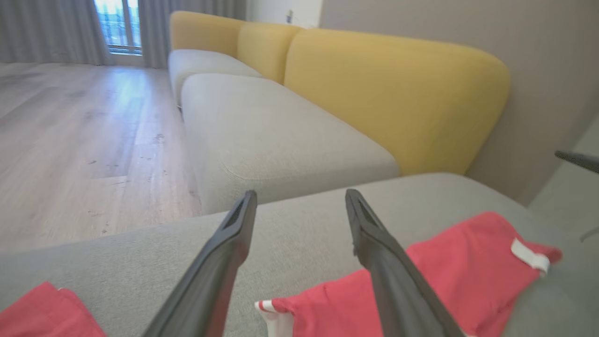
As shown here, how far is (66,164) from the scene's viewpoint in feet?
3.09

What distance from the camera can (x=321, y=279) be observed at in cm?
25.2

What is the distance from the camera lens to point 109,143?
1143 mm

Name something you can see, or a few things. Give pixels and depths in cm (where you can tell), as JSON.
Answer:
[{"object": "long light grey sofa seat", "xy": [271, 135], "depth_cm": 62.7}, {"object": "yellow backrest", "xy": [397, 93], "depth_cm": 75.2}, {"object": "bright window", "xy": [117, 23]}, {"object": "pale wooden floor", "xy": [70, 131], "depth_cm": 118.2}]

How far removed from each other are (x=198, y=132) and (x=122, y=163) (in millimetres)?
567

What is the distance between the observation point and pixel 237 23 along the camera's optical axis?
2234 millimetres

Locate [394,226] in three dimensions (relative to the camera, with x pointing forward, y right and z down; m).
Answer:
(0.352, 0.146, 0.074)

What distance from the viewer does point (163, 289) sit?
22.0 centimetres

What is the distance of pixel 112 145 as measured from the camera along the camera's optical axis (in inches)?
44.30

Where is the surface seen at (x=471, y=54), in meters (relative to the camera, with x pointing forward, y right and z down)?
(0.612, 0.477, -0.346)

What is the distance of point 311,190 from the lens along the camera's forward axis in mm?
550

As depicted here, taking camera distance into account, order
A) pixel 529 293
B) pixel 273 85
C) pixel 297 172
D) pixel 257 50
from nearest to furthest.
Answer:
pixel 529 293, pixel 297 172, pixel 273 85, pixel 257 50

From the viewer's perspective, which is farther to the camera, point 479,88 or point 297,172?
point 479,88

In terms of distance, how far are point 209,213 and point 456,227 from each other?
49.7cm

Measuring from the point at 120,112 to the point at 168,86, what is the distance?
0.81 m

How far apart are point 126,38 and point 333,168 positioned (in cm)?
344.1

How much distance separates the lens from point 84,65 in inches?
94.66

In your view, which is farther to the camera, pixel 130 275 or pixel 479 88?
pixel 479 88
